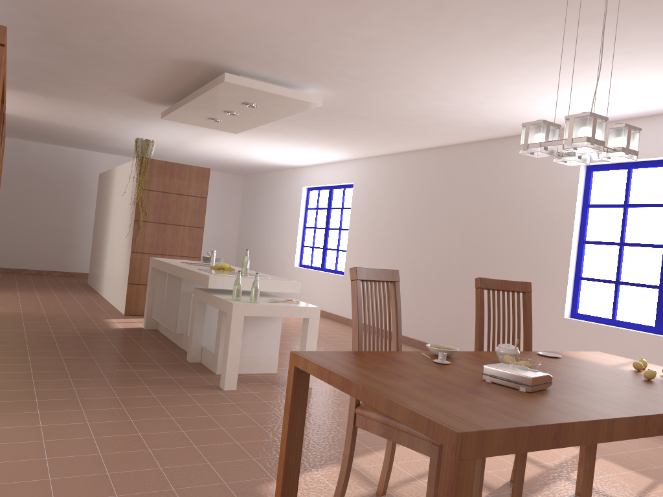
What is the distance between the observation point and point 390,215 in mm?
7861

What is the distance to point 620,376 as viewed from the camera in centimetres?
233

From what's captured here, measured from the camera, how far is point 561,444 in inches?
59.8

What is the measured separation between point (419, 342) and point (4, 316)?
4735 mm

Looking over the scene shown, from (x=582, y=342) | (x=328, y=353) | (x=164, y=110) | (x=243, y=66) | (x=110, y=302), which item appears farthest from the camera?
(x=110, y=302)

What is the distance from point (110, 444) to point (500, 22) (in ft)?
10.2

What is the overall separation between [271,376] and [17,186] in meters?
8.23

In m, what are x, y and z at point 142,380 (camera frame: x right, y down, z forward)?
(-1.40, 0.98, 4.24)

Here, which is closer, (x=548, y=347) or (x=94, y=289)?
(x=548, y=347)

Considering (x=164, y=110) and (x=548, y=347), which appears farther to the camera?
(x=164, y=110)

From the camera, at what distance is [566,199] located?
17.7 feet

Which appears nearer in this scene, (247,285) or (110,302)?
(247,285)

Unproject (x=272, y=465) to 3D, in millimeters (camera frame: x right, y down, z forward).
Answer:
(-300, 1101, 2911)

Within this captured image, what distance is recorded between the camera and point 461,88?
15.0 ft

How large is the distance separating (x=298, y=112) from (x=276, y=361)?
7.56 ft

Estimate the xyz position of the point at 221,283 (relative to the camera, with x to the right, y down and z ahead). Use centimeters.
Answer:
(-90, 28, 466)

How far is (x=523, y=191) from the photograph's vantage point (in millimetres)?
5872

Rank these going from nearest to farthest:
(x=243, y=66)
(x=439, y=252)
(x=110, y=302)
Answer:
(x=243, y=66) < (x=439, y=252) < (x=110, y=302)

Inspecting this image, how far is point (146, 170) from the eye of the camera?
23.6ft

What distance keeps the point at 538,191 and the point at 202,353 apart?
3579 millimetres

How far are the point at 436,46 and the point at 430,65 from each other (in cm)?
36

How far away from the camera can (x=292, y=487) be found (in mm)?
2100

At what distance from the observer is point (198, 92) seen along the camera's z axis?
520 centimetres
